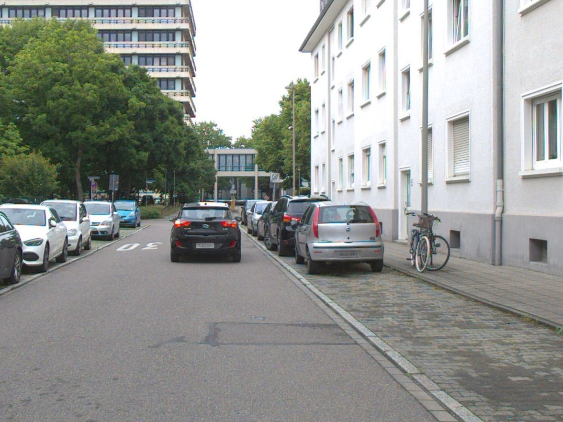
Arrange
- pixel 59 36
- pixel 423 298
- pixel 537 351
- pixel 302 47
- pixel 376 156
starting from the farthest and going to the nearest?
pixel 59 36
pixel 302 47
pixel 376 156
pixel 423 298
pixel 537 351

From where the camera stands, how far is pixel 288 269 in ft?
58.4

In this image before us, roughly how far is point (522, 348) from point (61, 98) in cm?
6384

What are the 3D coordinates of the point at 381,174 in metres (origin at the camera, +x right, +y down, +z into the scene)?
(3.55, -1.24, 27.98)

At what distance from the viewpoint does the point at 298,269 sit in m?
17.4

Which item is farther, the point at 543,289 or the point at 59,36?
the point at 59,36

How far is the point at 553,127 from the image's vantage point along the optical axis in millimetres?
15354

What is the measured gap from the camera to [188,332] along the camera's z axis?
30.2ft

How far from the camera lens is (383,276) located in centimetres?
1599

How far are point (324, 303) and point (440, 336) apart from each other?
302cm

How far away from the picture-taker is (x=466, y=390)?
6.57 metres

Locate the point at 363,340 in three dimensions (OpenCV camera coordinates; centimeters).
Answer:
(91, 138, 880)

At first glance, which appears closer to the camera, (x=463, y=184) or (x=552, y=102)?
(x=552, y=102)

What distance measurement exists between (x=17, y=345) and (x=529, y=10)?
38.5 feet

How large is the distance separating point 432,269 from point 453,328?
6.77m

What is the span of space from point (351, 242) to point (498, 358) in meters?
8.52

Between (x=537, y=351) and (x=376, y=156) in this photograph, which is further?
(x=376, y=156)

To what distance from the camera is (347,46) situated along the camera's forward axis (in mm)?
34832

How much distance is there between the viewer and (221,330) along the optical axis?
919 centimetres

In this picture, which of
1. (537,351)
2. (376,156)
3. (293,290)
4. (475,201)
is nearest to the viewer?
(537,351)

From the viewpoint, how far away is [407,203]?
25.4 meters

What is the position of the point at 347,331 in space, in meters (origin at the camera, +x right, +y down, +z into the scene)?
(0.79, 1.37, 9.38)

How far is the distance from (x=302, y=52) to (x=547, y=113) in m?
33.0
